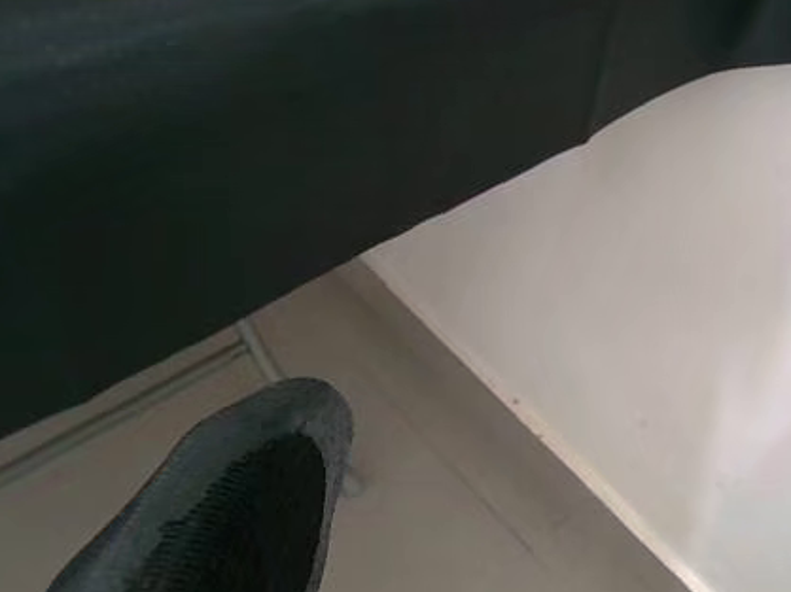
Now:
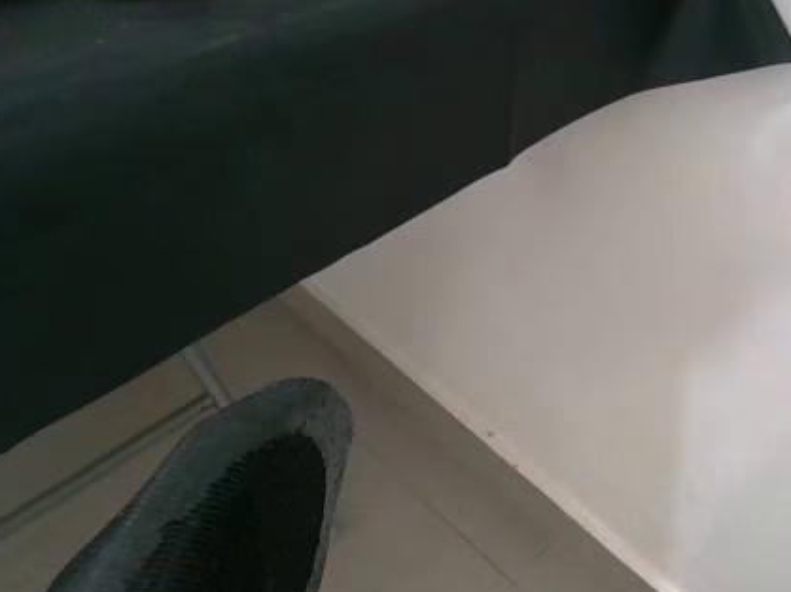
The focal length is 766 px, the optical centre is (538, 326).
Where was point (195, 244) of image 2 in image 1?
[285, 203]
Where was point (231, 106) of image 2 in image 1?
[335, 65]
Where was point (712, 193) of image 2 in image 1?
[776, 182]
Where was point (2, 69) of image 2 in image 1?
[114, 11]
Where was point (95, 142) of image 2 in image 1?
[203, 94]
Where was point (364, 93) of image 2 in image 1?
[461, 59]
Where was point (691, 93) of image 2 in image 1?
[766, 77]
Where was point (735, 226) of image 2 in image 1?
out of view
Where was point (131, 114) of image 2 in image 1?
[239, 67]
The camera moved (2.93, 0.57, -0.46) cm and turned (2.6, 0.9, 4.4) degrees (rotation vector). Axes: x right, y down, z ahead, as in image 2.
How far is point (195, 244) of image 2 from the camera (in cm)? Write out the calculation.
Same point in image 1: (285, 203)
Lens distortion: small
With the camera's turn undone = (285, 203) rotated by (-2.6, -0.9, -4.4) degrees = (266, 258)
Disparity in x = 266 - 195 = 71 px
Pixels from centre = 266 - 538 = -272 px
Depth = (focal length * move right - pixels from centre * move ahead) / disparity = (766 * 2.93 - (-272) * (-0.46)) / 71 = (2244.38 - 125.12) / 71 = 2119.26 / 71 = 29.8 cm
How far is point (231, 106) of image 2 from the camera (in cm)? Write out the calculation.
Same point in image 1: (335, 65)
Lens distortion: small
With the camera's turn undone = (335, 65) rotated by (-2.6, -0.9, -4.4) degrees = (307, 119)
Disparity in x = 307 - 231 = 76 px
Pixels from centre = 307 - 538 = -231 px
Depth = (focal length * move right - pixels from centre * move ahead) / disparity = (766 * 2.93 - (-231) * (-0.46)) / 76 = (2244.38 - 106.26) / 76 = 2138.12 / 76 = 28.1 cm
